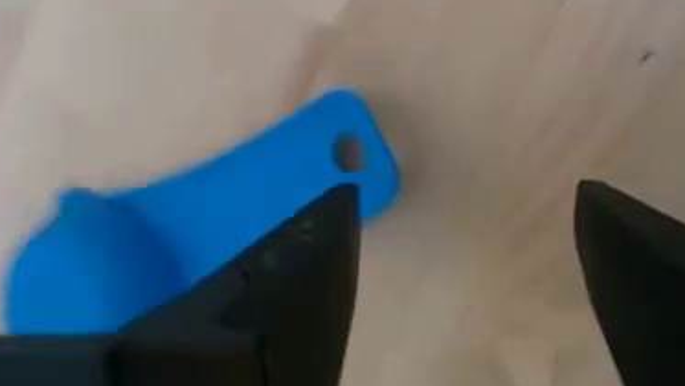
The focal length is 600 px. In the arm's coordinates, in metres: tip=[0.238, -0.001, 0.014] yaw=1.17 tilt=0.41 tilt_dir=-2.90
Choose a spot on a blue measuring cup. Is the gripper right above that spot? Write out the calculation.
Blue measuring cup: pixel (182, 227)
Spot straight below the gripper: (496, 188)
Gap right in the image ≈ -0.085 m
Gap up in the image ≈ -0.013 m
Image right, in the arm's axes = (cos(yaw), sin(yaw)) = (cos(1.17), sin(1.17)) = (0.390, 0.921)
Image up, in the arm's axes = (-sin(yaw), cos(yaw)) = (-0.921, 0.390)
Move = gap right * image right + gap up * image up = -0.085 * (0.390, 0.921) + (-0.013) * (-0.921, 0.390) = (-0.021, -0.083) m
Target = tip + move = (0.238, -0.001) + (-0.021, -0.083) = (0.217, -0.084) m
Length of the move = sqrt((-0.021)^2 + (-0.083)^2) = 0.086 m
Lined up (within 0.02 m)? 0.086 >= 0.02, so no
